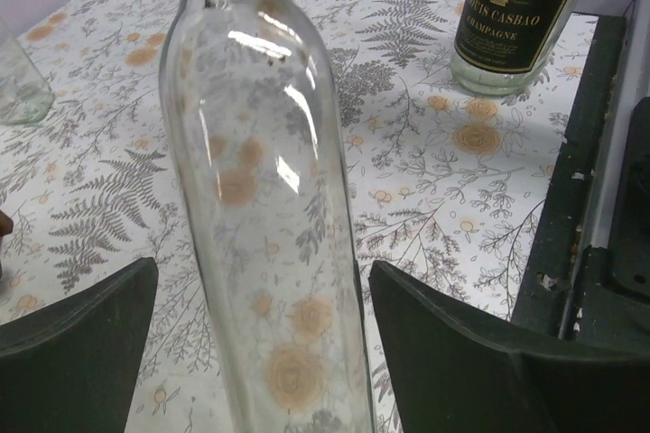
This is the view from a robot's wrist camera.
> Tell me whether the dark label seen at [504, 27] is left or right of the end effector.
right
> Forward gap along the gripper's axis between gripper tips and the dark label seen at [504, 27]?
~24.1 cm
